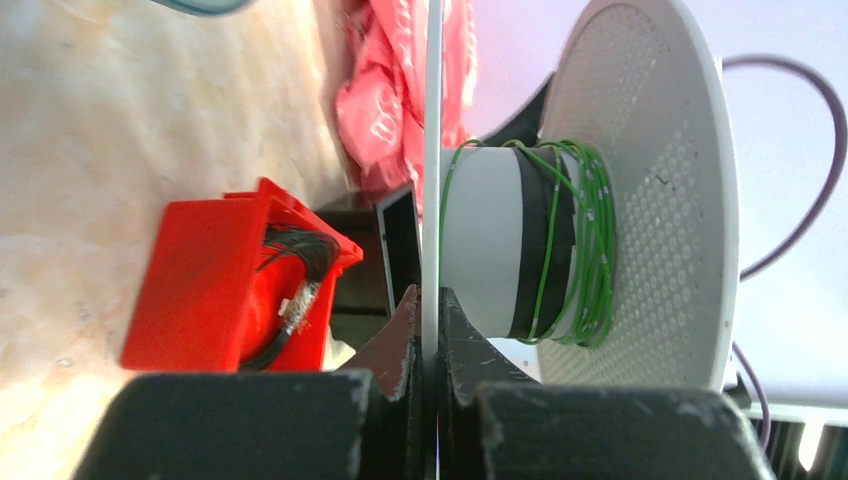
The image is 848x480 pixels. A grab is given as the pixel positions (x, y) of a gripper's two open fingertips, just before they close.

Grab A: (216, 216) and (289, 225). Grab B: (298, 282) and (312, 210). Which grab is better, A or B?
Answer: B

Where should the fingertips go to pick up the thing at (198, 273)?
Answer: [[247, 165], [266, 274]]

